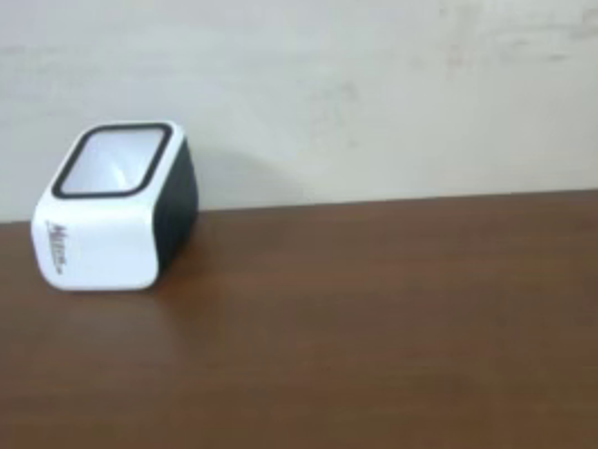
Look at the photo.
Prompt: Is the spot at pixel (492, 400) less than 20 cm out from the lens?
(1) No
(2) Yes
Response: 1

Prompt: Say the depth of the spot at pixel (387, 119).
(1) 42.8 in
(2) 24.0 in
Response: 2

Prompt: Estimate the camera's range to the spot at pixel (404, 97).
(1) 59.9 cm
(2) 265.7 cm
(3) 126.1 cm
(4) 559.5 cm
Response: 1

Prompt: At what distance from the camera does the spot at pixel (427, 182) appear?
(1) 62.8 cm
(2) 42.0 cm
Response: 1

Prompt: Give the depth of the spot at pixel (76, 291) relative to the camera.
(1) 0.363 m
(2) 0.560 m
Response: 2

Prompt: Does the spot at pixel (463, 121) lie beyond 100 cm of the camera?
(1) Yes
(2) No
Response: 2

